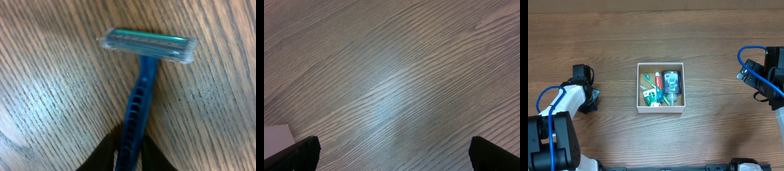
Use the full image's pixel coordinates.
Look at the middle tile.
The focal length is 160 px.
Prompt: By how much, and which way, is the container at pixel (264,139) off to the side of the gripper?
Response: 22.5 centimetres to the left

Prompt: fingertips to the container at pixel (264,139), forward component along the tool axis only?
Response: roughly 13.9 centimetres

